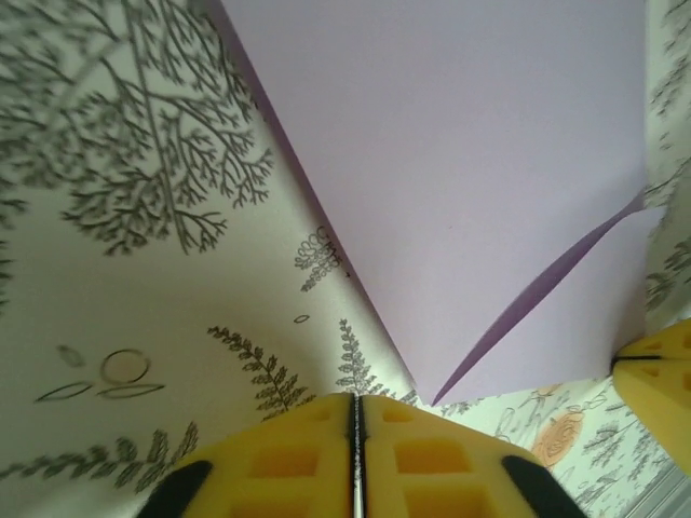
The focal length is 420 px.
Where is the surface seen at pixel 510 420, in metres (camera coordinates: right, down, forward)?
(0.055, 0.055, 0.144)

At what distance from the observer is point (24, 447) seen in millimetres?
70

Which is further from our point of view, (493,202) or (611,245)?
(611,245)

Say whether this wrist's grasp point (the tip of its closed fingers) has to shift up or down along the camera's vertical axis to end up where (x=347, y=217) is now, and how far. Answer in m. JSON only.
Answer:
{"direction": "up", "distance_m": 0.043}

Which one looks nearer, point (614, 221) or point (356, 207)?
point (356, 207)

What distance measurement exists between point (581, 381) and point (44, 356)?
6.66 inches

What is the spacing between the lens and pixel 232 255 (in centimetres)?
7.7

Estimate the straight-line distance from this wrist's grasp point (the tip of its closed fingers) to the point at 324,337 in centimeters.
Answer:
1.9

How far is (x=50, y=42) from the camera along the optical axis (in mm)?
55

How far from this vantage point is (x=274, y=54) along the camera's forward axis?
69 mm

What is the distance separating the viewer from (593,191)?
4.83 inches

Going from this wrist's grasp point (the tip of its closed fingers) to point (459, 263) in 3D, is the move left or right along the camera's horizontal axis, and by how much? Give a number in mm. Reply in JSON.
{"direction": "right", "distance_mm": 26}

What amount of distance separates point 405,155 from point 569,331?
96 mm

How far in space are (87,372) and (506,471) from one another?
0.227ft

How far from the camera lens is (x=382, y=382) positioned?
0.107 m

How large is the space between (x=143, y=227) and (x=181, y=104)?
0.067 ft

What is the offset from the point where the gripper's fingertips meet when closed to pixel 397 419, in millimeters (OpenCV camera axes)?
(7, -5, -15)

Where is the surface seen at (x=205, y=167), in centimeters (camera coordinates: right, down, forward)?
(-2.4, -1.5, 6.9)

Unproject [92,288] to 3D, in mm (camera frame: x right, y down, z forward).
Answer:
(-41, 5, 67)

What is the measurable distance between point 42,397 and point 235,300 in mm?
35

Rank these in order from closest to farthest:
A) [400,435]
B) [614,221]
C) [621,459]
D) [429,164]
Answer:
1. [400,435]
2. [429,164]
3. [614,221]
4. [621,459]

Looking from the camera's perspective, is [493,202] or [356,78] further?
[493,202]

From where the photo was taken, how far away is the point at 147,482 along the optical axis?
0.275 feet

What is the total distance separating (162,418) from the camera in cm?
8.1

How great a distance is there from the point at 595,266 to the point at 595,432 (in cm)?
9.1

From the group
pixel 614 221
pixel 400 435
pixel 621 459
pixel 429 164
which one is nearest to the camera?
pixel 400 435

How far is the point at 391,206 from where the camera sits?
3.54 inches
